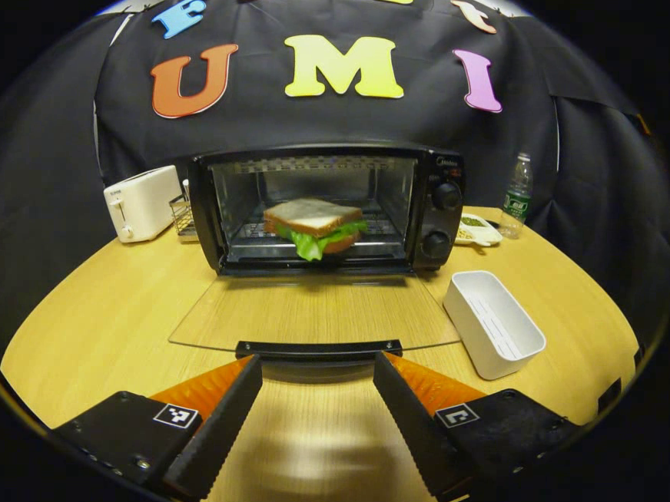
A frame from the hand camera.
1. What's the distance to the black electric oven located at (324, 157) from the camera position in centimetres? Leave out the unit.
26.4
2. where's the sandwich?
The sandwich is in the open black toaster oven.
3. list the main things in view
toaster oven, sandwich, white toaster, white bin, plastic bottle, colourful letters, gripper fingers
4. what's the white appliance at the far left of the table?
a toaster
